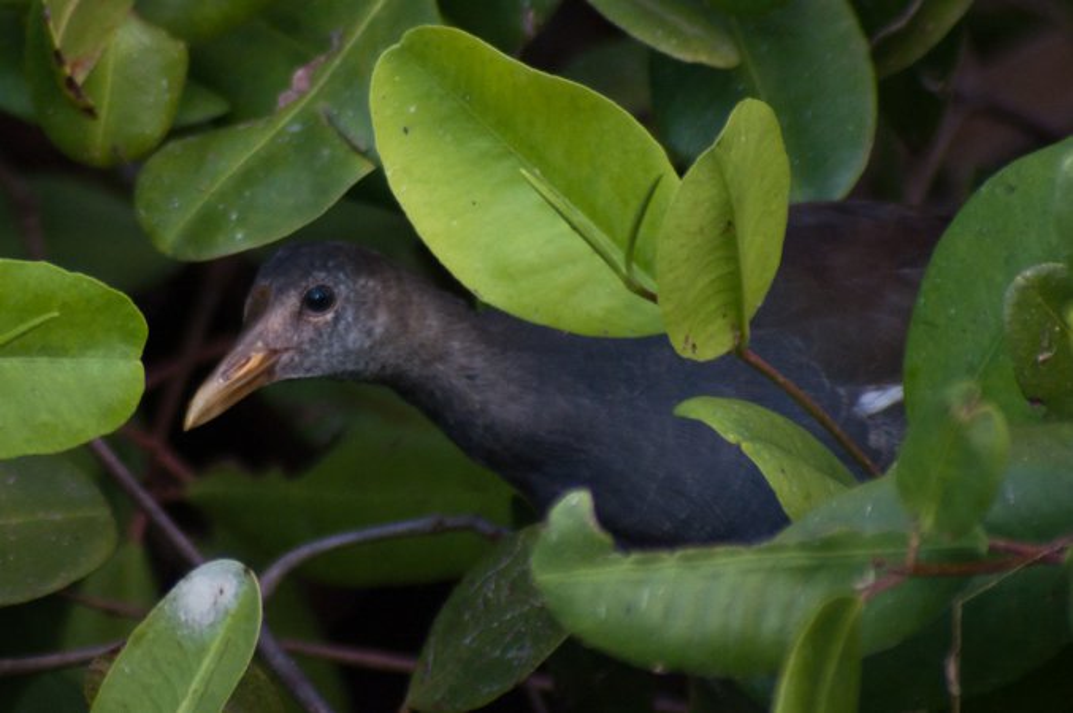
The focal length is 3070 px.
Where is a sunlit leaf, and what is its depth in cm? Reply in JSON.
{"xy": [523, 183], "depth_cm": 66.8}
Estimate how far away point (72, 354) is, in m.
0.674
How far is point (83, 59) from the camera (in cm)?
78.3
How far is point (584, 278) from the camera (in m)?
0.669
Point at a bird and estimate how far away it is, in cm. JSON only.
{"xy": [603, 381], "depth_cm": 88.3}
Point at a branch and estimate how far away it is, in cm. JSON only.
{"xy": [374, 534], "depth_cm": 83.7}
